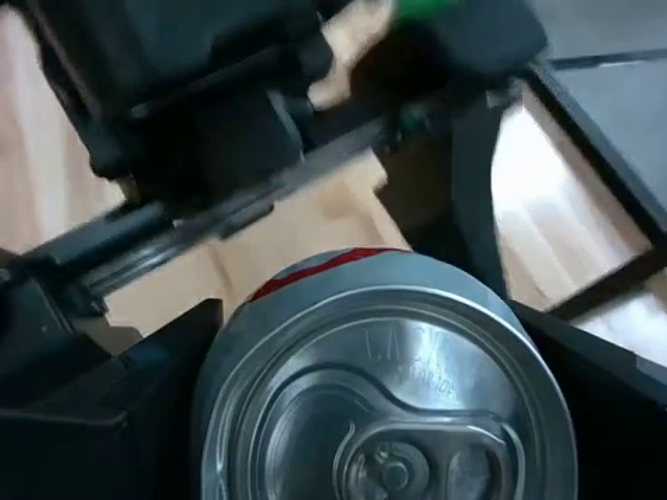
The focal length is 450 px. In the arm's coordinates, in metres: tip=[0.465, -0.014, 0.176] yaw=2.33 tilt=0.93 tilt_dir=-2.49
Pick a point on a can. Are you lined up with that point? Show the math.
Can: pixel (378, 395)
Going straight down, the gripper lands at: (374, 323)
Gap right in the image ≈ -0.007 m
Gap up in the image ≈ -0.025 m
Image right, in the arm's axes = (cos(yaw), sin(yaw)) = (cos(2.33), sin(2.33)) = (-0.688, 0.725)
Image up, in the arm's axes = (-sin(yaw), cos(yaw)) = (-0.725, -0.688)
Move = gap right × image right + gap up × image up = -0.007 × (-0.688, 0.725) + (-0.025) × (-0.725, -0.688) = (0.023, 0.012) m
New position = tip + move = (0.465, -0.014) + (0.023, 0.012) = (0.488, -0.002) m
Length of the move = √(0.023² + 0.012²) = 0.026 m
Lined up (within 0.02 m)? 0.026 ≥ 0.02, so no
